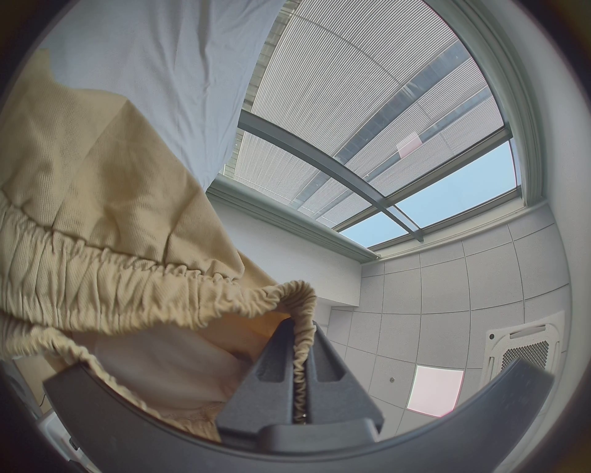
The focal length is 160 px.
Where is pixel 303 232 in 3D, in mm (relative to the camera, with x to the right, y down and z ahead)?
(114, -68, 2199)

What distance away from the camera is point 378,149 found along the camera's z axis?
115.0cm

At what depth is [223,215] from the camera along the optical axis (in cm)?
189.7

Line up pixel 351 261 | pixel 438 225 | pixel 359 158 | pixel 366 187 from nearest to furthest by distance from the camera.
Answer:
pixel 359 158 → pixel 366 187 → pixel 438 225 → pixel 351 261

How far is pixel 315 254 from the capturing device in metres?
2.422

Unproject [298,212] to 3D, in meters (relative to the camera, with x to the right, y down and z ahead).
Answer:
(0.037, -0.299, 1.926)

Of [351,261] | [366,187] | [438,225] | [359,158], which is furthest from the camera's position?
[351,261]

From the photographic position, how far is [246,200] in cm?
179.9

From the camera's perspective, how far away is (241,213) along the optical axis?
79.41 inches

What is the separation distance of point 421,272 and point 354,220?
1.191 m

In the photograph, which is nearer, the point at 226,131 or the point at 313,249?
the point at 226,131

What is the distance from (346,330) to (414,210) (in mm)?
2277

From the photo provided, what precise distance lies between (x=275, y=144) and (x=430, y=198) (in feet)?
5.731

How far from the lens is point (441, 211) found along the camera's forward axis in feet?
5.137

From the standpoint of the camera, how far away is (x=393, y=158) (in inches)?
46.12

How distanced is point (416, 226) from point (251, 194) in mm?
2206

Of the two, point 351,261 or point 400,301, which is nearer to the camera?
point 400,301

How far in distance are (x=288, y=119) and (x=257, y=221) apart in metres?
1.313

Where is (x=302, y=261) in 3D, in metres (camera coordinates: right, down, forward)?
(0.106, 0.360, 2.288)

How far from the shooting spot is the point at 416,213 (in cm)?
172.4

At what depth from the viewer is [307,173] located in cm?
148.1

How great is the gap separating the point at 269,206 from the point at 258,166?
0.486 meters
